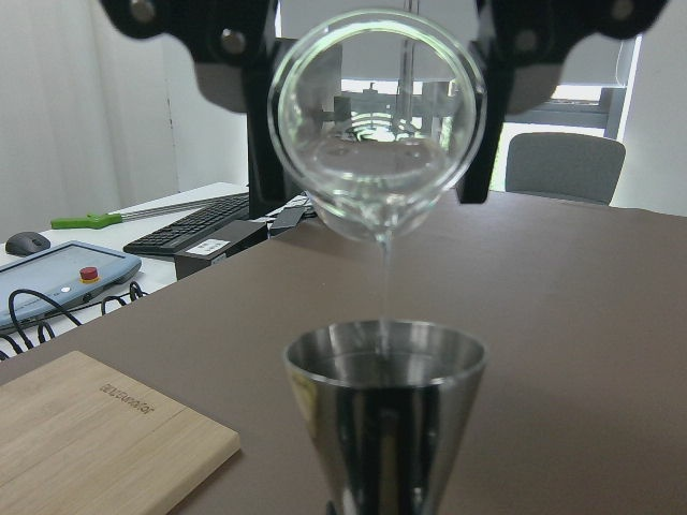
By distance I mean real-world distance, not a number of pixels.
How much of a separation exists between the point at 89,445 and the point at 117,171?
7.556ft

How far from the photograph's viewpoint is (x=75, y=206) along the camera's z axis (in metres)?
2.54

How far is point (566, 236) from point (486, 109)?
90.4 centimetres

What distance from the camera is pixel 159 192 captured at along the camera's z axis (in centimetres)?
237.5

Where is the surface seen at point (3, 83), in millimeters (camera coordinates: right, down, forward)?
(-1522, -793, 2215)

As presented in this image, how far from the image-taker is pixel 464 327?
0.62m

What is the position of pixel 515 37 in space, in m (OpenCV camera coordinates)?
(0.038, -0.049, 0.110)

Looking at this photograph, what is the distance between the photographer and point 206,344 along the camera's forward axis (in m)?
0.58

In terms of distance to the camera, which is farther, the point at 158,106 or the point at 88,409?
the point at 158,106

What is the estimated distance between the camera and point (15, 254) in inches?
42.76

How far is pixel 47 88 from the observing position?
7.728 ft

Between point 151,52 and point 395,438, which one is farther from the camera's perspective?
point 151,52

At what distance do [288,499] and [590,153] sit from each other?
6.385 ft

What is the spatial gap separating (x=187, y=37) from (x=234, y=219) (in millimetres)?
1155

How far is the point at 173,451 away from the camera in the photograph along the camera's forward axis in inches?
15.79

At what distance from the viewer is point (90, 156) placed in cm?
237.2

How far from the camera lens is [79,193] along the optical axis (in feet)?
8.18

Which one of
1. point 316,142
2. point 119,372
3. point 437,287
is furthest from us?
point 437,287

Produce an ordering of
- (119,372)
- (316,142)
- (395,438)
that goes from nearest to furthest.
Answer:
(395,438) < (316,142) < (119,372)

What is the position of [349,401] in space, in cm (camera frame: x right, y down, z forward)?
(0.1, 2.9, 10.1)

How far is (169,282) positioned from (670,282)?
85.4cm

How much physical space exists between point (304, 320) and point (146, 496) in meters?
0.31

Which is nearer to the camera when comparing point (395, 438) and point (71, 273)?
point (395, 438)
